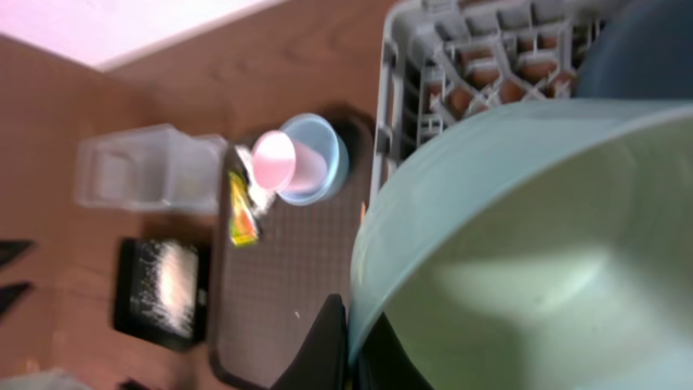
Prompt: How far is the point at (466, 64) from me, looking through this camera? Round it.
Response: 41 cm.

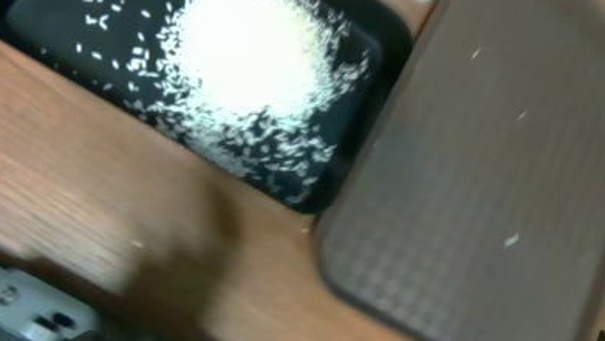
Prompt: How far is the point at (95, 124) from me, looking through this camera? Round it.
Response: 37 cm.

